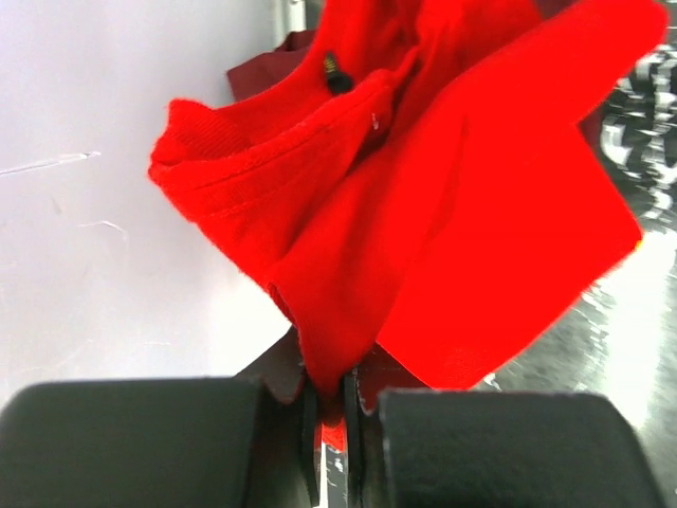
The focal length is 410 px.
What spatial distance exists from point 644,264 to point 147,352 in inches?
12.75

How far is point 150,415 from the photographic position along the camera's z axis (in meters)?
0.033

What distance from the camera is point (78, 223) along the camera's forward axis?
20.9 centimetres

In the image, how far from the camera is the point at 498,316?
18.1 centimetres

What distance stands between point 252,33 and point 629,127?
0.279m

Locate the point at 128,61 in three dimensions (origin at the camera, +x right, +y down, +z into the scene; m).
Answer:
(-0.119, -0.110, 0.230)

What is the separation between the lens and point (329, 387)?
0.082 m

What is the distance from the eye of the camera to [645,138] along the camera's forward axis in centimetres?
25.3

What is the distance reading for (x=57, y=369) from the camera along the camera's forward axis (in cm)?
20.3

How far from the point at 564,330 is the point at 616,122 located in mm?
144

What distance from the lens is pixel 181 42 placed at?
266 mm

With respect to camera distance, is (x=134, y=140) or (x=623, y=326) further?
(x=623, y=326)

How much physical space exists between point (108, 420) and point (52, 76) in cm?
22.2

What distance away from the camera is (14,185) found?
18.0 centimetres

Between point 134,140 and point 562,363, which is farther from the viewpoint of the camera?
point 562,363

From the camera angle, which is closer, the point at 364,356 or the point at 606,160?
the point at 364,356

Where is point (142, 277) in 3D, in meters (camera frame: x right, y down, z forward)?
(-0.119, 0.012, 0.247)
